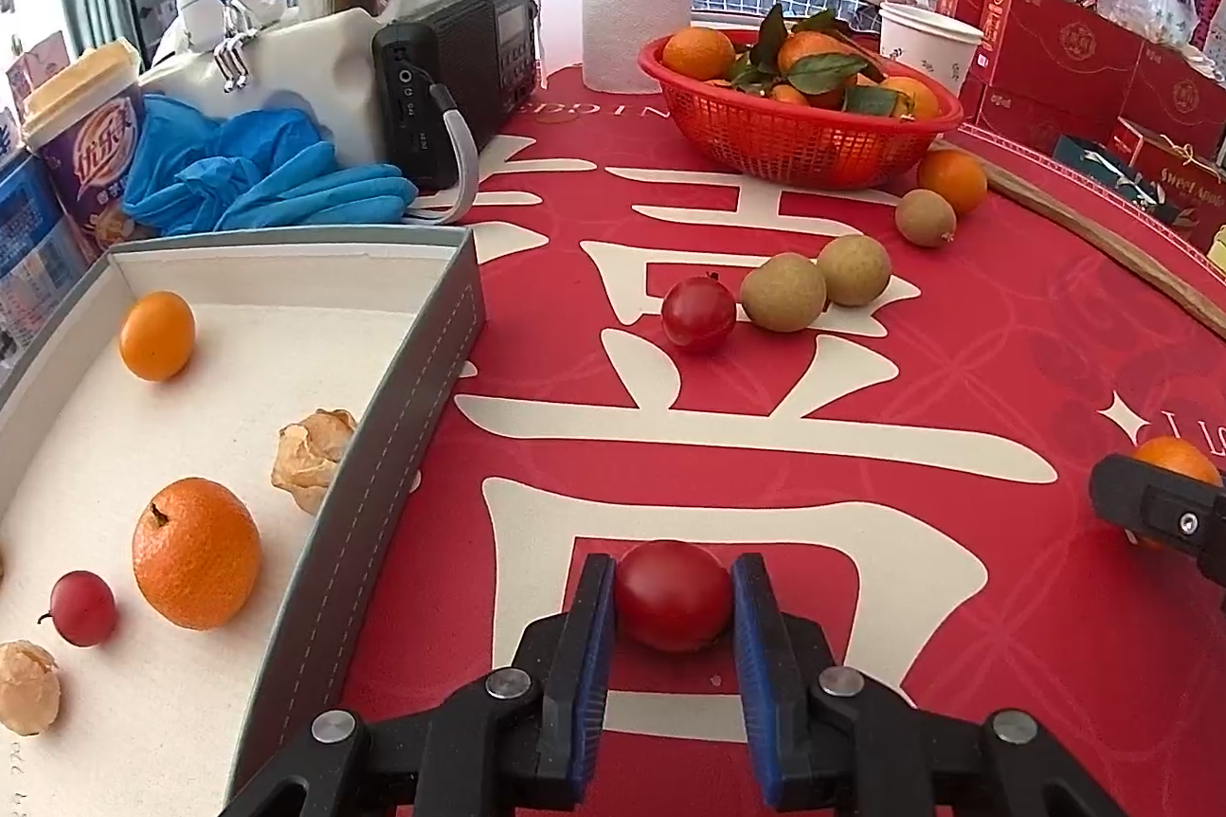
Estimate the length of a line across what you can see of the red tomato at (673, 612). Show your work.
Real size ≈ 2.3 cm
Opposite edges: (673, 540), (673, 654)
Size in the image = 654 - 540 = 114 px
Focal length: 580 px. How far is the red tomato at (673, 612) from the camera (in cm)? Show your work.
Distance = focal length × real size / size in the image = 580 × 2.3 / 114 = 11.7 cm
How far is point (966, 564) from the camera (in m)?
0.14
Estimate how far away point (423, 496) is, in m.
0.15
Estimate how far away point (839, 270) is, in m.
0.19
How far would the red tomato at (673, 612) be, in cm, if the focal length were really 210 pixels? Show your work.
Distance = focal length × real size / size in the image = 210 × 2.3 / 114 = 4.2 cm
